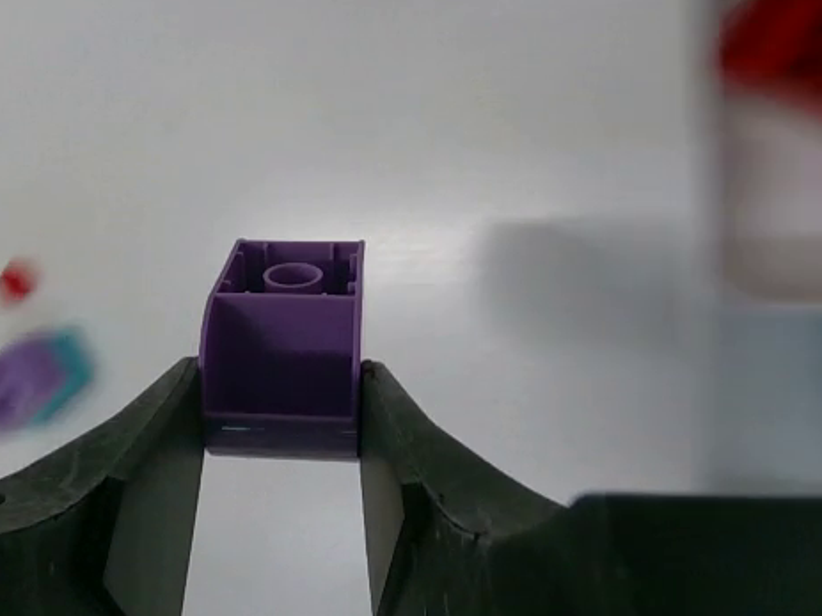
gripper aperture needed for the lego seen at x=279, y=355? 0.032 metres.
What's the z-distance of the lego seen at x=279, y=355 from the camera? 0.142 metres.
